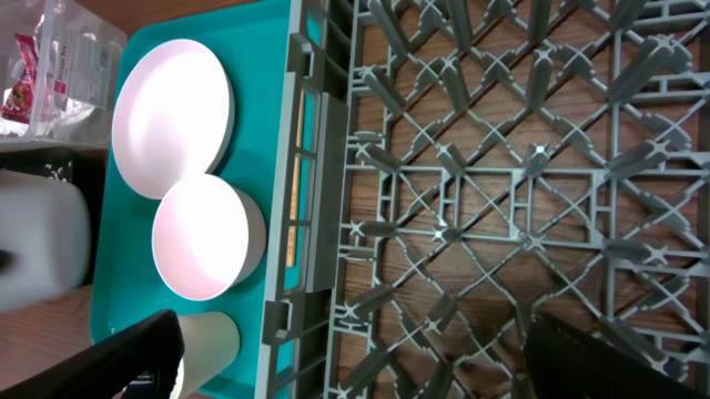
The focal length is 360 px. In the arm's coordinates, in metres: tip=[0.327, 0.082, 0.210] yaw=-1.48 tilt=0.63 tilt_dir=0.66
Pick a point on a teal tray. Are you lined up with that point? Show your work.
Teal tray: at (242, 31)
Going straight down, the gripper lands at: (448, 264)
Offset right in the picture ≈ -0.220 m
Offset up in the picture ≈ 0.249 m
Picture right, in the arm's axes = (cos(yaw), sin(yaw)) = (cos(-1.48), sin(-1.48)) = (0.091, -0.996)
Picture up, in the arm's axes = (-sin(yaw), cos(yaw)) = (0.996, 0.091)
Move = offset right * picture right + offset up * picture up = -0.220 * (0.091, -0.996) + 0.249 * (0.996, 0.091) = (0.228, 0.242) m
New position = tip + move = (0.327, 0.082) + (0.228, 0.242) = (0.555, 0.324) m
Length of the move = sqrt(0.228^2 + 0.242^2) = 0.332 m
Lined up (within 0.02 m)? 0.332 >= 0.02, so no
